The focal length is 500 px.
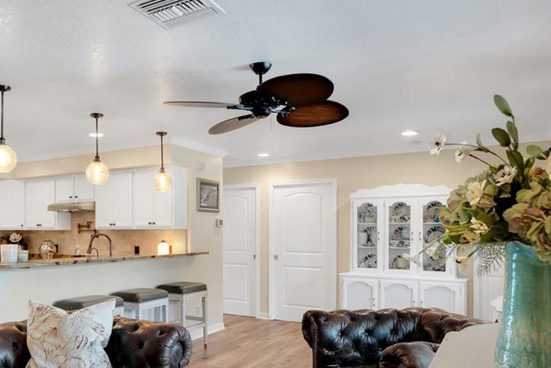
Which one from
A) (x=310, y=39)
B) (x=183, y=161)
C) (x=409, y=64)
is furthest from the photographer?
(x=183, y=161)

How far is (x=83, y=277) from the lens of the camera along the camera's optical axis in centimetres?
415

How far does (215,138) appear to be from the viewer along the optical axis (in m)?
5.94

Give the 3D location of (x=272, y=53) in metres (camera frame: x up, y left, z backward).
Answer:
(0.80, 0.05, -3.24)

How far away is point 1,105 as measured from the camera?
13.0 feet

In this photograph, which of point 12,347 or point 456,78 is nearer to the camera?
point 12,347

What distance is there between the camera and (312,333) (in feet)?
11.0

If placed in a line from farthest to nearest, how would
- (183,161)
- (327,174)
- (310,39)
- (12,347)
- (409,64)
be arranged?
(327,174) → (183,161) → (409,64) → (310,39) → (12,347)

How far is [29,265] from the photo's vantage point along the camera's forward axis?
11.6ft

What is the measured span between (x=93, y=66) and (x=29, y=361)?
1928mm

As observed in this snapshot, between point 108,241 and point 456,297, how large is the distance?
447 cm

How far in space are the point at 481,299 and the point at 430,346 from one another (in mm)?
4396

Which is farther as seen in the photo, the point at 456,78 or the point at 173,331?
the point at 456,78

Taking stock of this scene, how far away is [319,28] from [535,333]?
2.14 m

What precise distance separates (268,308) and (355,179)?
2.28 metres

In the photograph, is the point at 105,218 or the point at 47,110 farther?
the point at 105,218

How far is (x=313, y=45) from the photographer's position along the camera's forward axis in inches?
123

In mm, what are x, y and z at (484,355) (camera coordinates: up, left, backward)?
(-484, -560, -1488)

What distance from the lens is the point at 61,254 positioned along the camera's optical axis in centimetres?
684

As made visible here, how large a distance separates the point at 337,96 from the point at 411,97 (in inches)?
24.8

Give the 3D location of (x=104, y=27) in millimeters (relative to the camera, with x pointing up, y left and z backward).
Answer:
(852, 949, -2655)

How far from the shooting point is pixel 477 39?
10.8ft

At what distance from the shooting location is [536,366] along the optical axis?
43.6 inches
